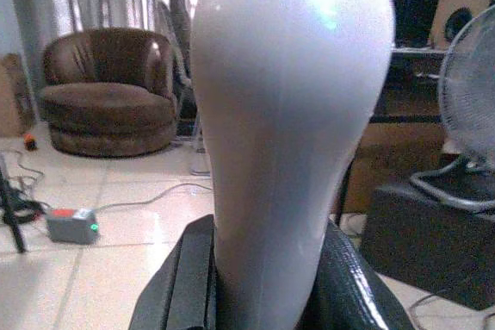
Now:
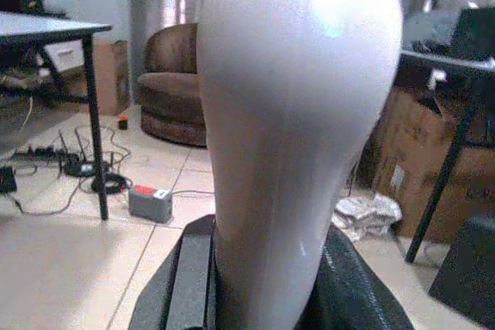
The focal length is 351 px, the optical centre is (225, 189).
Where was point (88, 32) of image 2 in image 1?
out of view
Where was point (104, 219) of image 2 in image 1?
[21, 251]
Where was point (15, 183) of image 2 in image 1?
out of view
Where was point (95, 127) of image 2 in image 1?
out of view
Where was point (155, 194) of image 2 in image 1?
[76, 215]
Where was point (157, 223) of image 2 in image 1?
[83, 245]
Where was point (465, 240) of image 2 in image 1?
[377, 208]
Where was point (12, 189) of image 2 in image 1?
out of view
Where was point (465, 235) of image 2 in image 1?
[376, 203]
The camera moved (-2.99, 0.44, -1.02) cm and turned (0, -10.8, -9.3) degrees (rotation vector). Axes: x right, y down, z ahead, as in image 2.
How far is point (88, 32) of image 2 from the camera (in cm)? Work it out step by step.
In image 1: out of view, so can't triangulate
Depth ≈ 94.1 cm
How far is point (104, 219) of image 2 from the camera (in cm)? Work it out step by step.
In image 1: (21, 251)
Lens distortion: small
Without the rotation = (21, 251) rotated by (0, 10.8, 9.3) degrees = (95, 220)
Parallax in x = 95 - 104 = -9 px, too small to triangulate
Depth ≈ 124.5 cm
